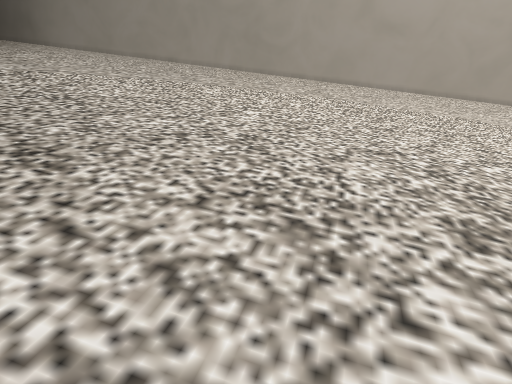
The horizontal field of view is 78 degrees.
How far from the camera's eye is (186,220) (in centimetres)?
30.8

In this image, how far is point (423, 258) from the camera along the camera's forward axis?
0.952 ft

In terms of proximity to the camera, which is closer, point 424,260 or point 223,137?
point 424,260

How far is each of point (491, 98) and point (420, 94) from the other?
515 mm

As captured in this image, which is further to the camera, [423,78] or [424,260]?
[423,78]

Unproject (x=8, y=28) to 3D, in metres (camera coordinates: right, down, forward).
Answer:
(-2.769, -1.829, 3.542)

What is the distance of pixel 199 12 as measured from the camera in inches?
113.40

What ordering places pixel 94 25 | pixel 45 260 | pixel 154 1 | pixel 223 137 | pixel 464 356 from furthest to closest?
1. pixel 94 25
2. pixel 154 1
3. pixel 223 137
4. pixel 45 260
5. pixel 464 356

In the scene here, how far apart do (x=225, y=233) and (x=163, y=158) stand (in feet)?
0.731

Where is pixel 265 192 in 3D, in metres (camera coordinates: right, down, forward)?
(0.012, 0.001, 0.391)

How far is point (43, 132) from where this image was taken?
523 mm

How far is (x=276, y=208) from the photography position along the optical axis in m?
0.353

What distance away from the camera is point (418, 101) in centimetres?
190.7

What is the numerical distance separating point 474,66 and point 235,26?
77.63 inches

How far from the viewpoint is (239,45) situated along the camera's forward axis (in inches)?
113.38

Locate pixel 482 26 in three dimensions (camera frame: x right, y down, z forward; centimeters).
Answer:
(166.7, -121.8, 233.0)

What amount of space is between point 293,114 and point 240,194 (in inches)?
25.46

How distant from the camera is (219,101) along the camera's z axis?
104.8 cm

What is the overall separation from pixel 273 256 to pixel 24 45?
3841mm

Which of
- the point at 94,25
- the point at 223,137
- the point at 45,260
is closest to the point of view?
the point at 45,260

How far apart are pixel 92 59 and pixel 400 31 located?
233.2 centimetres

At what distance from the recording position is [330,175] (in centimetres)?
47.7

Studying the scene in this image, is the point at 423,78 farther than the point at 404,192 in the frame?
Yes
